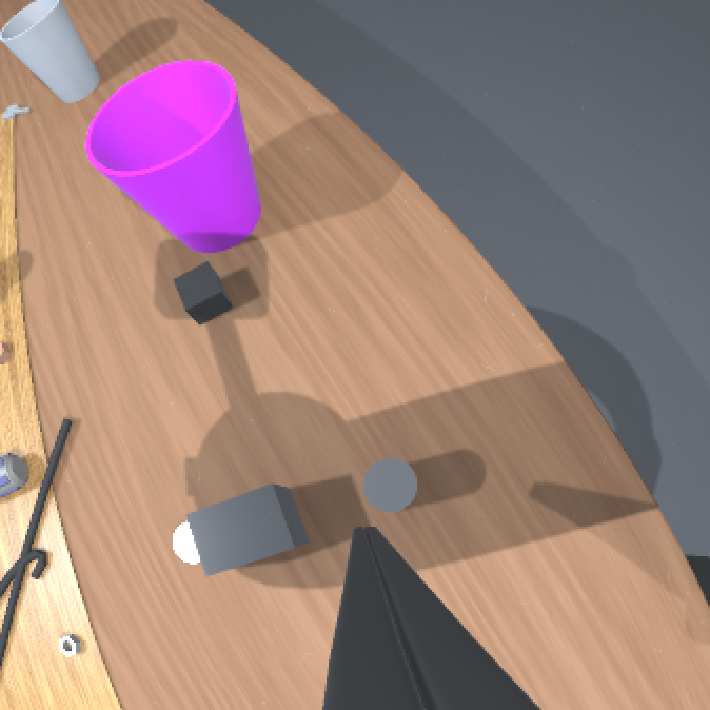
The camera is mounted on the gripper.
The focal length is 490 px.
fingertips → the nut at (66, 645) - 0.236 m
TCP lateral offset to the coin - left: 0.083 m
the cup at (167, 127) or the cylinder at (390, 485) nearest fingertips - the cylinder
remaining fingertip advance to the coin - 0.100 m
camera-to-block at (247, 529) distance - 0.231 m
hand-frame displacement to the block at (203, 293) - left: 0.073 m, up: 0.065 m and forward: 0.155 m
EE-frame vertical error the coin - down: 0.074 m
the block at (247, 529) L/R of the jaws - left
